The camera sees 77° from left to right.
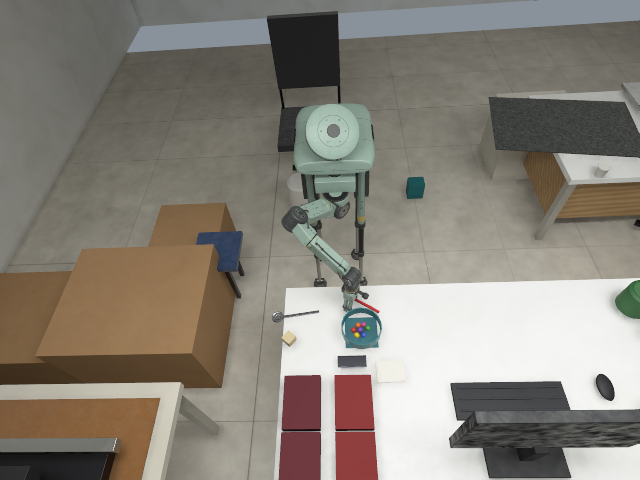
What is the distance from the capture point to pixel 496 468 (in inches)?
60.35

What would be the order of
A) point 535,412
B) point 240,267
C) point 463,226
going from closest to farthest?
1. point 535,412
2. point 240,267
3. point 463,226

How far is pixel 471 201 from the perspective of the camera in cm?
334.9

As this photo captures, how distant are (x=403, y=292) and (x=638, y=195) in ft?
6.572

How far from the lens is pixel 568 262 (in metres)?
2.943

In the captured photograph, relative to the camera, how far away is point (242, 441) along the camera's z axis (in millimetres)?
2369

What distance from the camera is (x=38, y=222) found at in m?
3.532

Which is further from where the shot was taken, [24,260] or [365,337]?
[24,260]

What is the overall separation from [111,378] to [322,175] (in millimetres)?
1771

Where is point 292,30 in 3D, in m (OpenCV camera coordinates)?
(-0.196, -1.497, 2.870)

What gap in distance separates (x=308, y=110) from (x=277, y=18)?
3.713ft

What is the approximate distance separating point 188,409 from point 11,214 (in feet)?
8.408

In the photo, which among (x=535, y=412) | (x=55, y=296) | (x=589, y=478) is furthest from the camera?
(x=55, y=296)

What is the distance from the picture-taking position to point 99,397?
180.8 cm

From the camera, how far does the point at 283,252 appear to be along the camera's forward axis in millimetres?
3165

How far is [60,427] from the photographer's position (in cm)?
173.3

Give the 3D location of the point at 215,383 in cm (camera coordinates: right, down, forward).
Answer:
(-64.8, 89.0, 249.0)

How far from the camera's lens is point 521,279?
288.5 centimetres

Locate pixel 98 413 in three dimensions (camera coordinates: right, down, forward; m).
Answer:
(-0.969, 0.759, 1.758)

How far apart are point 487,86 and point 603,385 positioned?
3.496 m

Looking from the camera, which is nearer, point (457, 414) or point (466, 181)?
point (457, 414)

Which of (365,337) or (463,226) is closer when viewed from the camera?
(365,337)

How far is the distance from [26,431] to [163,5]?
5.506 meters
